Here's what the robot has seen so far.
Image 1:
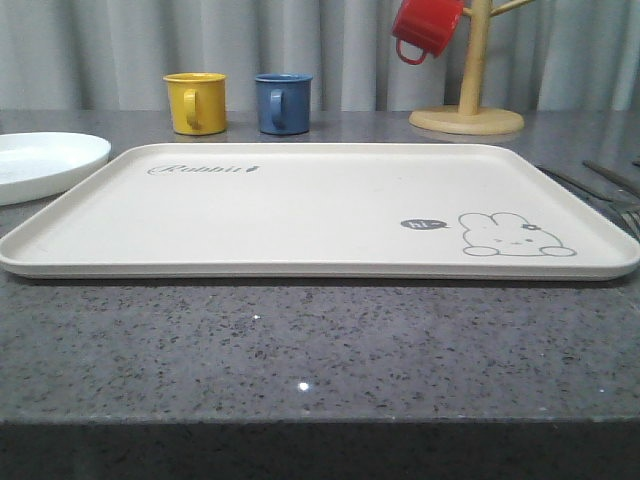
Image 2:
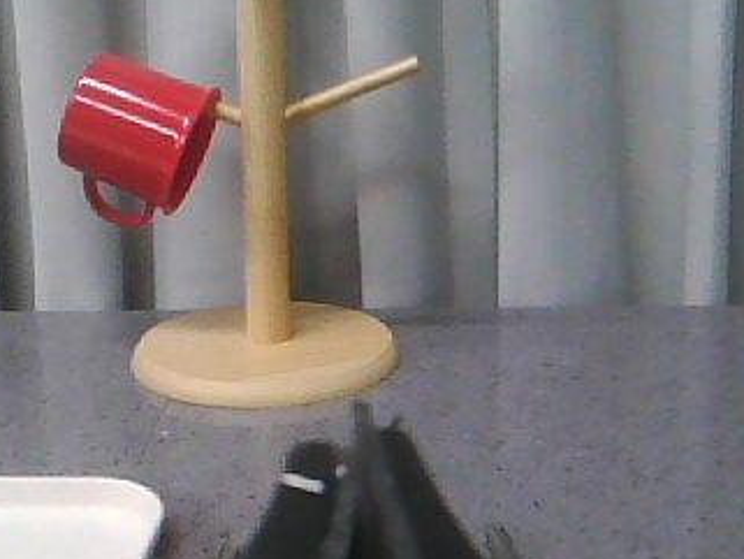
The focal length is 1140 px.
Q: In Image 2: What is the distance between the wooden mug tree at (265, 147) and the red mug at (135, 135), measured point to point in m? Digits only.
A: 0.069
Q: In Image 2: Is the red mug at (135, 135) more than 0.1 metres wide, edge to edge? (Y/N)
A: N.
